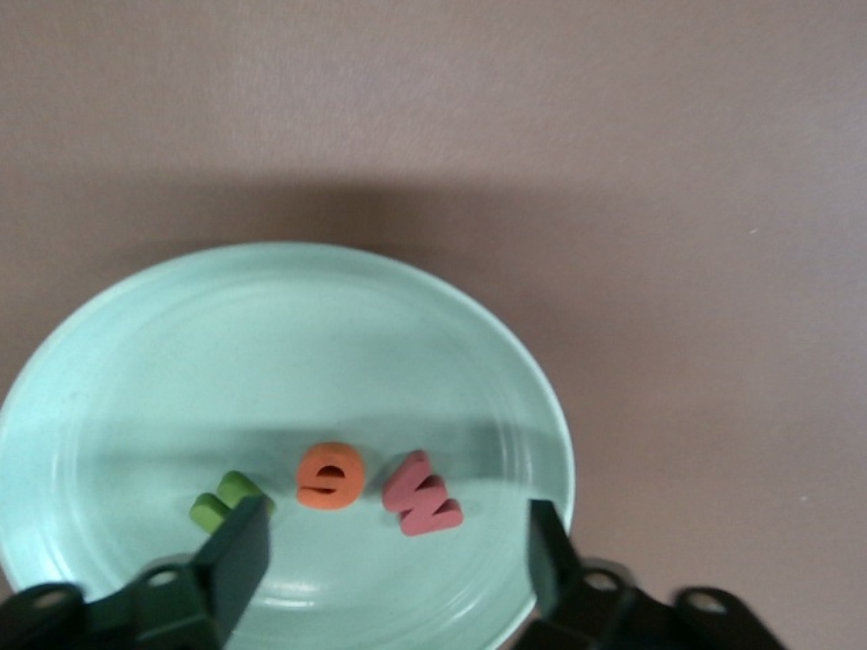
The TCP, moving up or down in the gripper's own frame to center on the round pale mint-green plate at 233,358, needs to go 46 millimeters up.
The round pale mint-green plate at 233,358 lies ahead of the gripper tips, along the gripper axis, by 29 millimeters.
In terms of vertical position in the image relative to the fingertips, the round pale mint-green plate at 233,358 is further up.
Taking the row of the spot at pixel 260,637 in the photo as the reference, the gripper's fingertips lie above it.
